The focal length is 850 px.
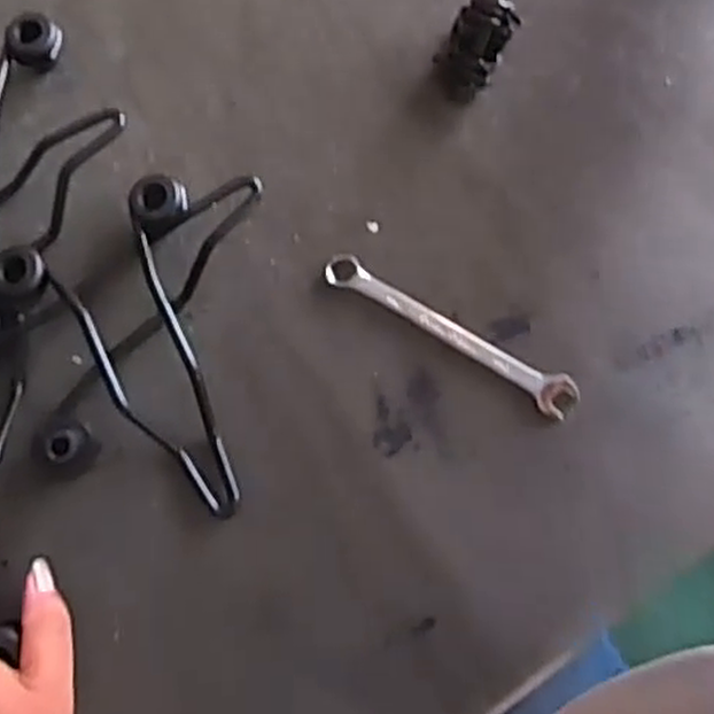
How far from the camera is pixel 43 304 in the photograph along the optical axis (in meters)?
0.522

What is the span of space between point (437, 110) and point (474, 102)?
0.024m

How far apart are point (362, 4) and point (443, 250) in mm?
176

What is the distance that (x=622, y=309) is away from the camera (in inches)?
20.71

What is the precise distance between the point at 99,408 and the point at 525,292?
0.865 ft

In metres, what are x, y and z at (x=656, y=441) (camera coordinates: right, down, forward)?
(0.177, 0.048, 0.519)

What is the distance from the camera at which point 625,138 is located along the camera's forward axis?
1.730 feet

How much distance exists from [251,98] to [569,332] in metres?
0.249

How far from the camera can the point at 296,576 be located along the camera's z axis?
0.514 metres

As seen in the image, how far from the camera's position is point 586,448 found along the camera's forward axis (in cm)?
52.0

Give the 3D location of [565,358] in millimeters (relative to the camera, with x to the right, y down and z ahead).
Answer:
(127, -1, 523)

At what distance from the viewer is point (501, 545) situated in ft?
1.687

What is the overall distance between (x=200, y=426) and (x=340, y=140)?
0.195m

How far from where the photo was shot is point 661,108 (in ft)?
1.738

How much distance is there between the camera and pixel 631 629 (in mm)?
515

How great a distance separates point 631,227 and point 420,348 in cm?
15.4

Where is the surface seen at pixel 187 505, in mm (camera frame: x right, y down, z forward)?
(-98, 83, 516)

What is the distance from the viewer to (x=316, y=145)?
0.530 m
